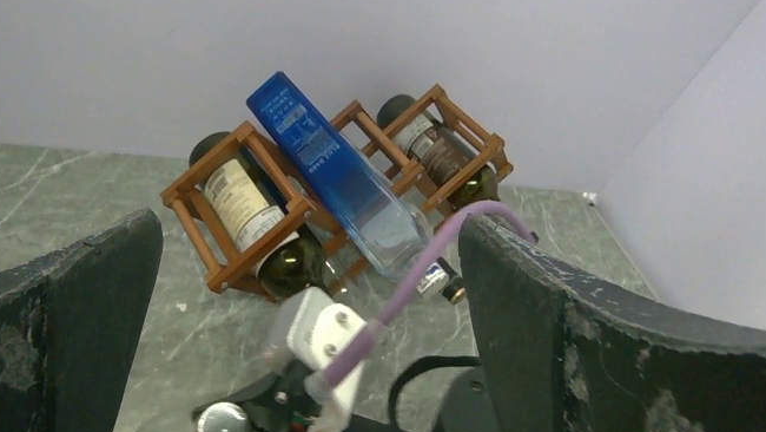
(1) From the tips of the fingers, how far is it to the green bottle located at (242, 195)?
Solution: 0.404 m
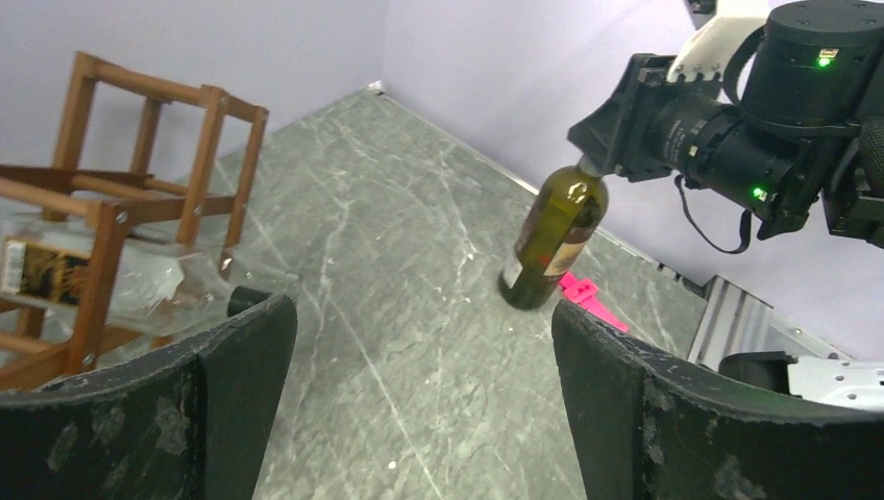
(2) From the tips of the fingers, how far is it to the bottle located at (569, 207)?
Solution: 0.359 m
